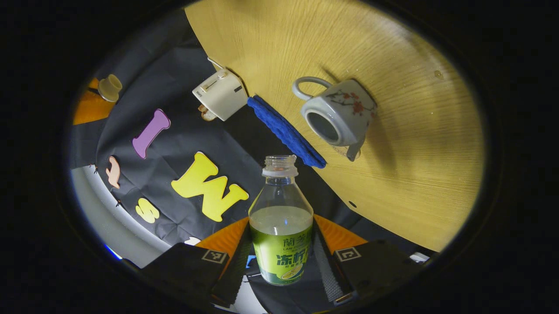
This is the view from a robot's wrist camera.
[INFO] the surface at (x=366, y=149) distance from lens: 0.18 meters.
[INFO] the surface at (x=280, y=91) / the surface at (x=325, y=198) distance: 0.64 meters.
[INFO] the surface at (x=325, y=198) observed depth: 0.69 meters.
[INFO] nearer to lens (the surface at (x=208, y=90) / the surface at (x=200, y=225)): The surface at (x=208, y=90).
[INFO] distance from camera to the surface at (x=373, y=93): 0.09 meters.
